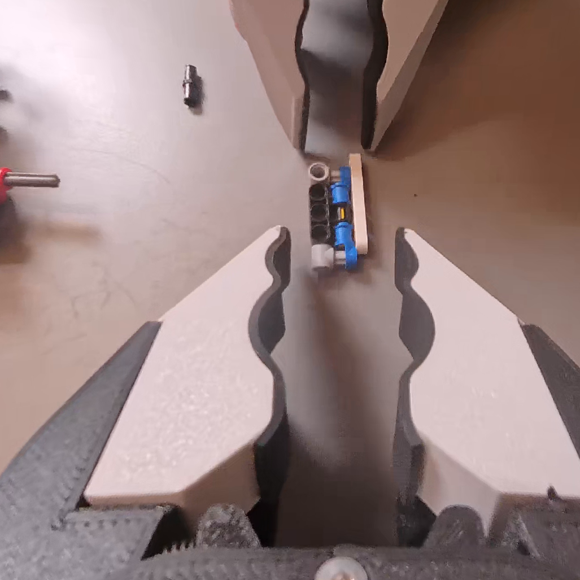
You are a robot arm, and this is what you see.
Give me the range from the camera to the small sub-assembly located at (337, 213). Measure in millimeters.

About 162 millimeters.

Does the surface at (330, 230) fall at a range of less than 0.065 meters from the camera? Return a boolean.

false

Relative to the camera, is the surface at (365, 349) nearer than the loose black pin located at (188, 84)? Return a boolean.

true

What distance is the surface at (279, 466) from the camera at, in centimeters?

About 7.9 centimeters.

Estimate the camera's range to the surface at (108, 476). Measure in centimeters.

Estimated at 7.0 centimeters.

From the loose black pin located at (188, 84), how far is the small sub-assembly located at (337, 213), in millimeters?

About 78 millimeters apart.

